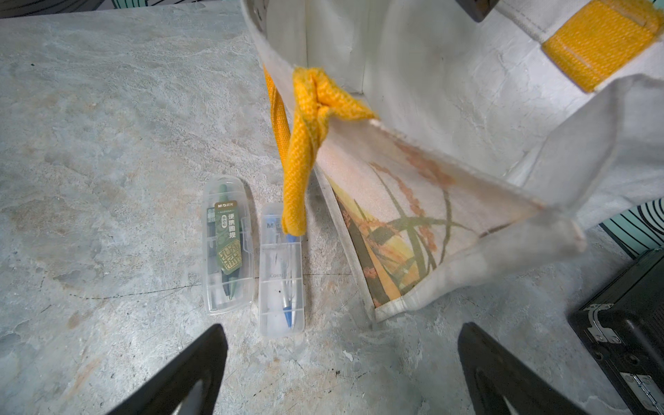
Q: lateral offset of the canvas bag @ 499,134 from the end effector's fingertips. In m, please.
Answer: Estimate: 0.121m to the right.
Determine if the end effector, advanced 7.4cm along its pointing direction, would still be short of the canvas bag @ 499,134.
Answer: yep
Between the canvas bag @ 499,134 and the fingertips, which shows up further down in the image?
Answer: The fingertips are further down in the image.
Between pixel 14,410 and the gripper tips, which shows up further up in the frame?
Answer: In the frame, the gripper tips appear further up.
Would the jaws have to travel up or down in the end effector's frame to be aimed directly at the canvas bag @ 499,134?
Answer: Move the gripper up.
